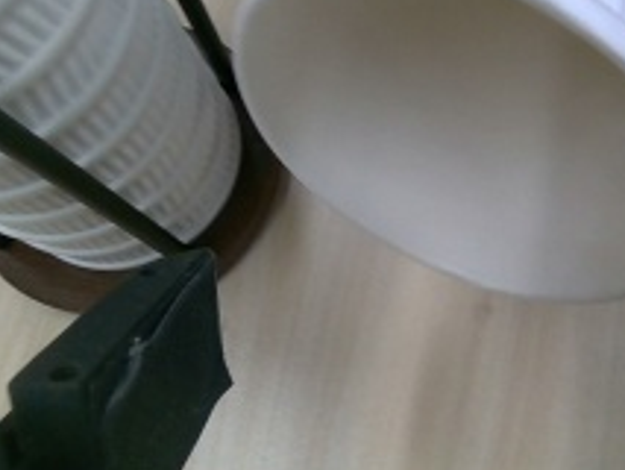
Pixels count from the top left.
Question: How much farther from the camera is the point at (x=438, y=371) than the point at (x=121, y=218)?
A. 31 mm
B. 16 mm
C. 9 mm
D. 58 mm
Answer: A. 31 mm

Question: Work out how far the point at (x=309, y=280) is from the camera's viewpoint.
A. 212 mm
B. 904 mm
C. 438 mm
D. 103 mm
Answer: A. 212 mm

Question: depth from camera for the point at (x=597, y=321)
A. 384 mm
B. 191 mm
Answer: B. 191 mm

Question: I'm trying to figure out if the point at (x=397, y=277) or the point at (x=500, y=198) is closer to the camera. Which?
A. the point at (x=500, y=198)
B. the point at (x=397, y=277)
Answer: A. the point at (x=500, y=198)

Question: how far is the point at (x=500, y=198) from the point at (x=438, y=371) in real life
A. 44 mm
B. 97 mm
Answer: B. 97 mm

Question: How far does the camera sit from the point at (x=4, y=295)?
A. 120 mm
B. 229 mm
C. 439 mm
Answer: B. 229 mm

